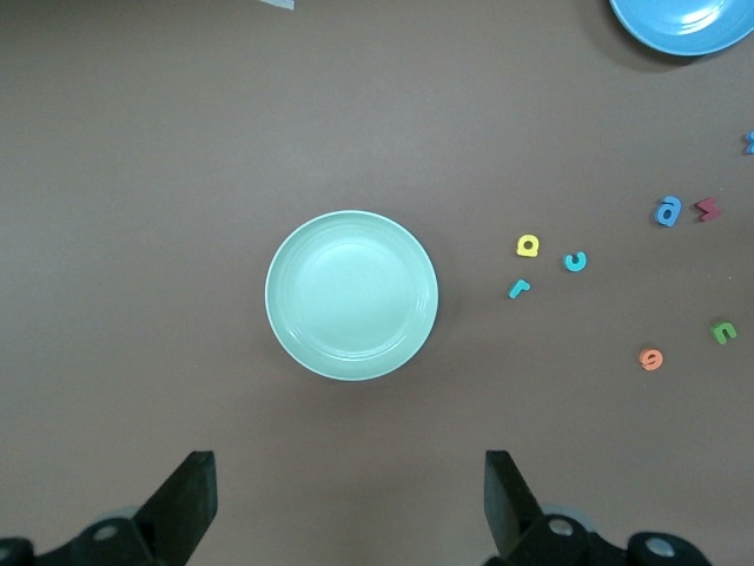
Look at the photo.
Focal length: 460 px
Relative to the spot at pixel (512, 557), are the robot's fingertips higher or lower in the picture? Higher
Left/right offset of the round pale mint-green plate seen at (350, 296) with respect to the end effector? Left by 2.6 centimetres
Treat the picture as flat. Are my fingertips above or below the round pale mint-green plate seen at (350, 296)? Below
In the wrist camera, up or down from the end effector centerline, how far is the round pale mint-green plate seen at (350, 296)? Up by 1.9 centimetres
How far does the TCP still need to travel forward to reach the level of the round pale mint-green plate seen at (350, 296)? 38.1 centimetres
